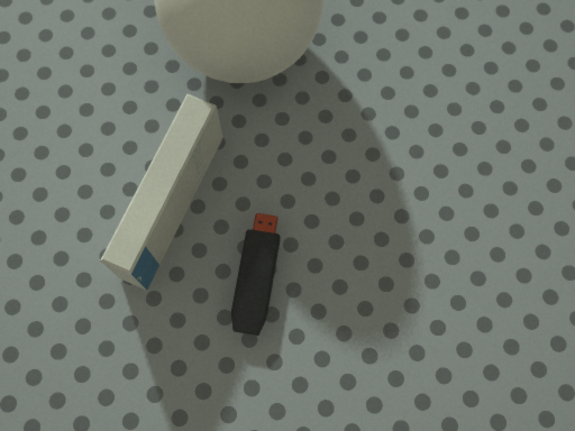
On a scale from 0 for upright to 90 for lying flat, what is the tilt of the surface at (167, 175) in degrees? 90
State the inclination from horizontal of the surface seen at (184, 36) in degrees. 69
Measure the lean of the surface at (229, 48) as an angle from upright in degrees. 23
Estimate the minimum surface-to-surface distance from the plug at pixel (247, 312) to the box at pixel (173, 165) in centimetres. 2.4
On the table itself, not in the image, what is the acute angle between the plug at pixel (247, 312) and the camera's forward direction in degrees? 8
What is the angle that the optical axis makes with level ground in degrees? 74
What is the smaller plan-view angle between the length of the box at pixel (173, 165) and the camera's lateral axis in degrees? 67
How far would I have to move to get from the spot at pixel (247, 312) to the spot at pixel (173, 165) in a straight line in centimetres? 5.6
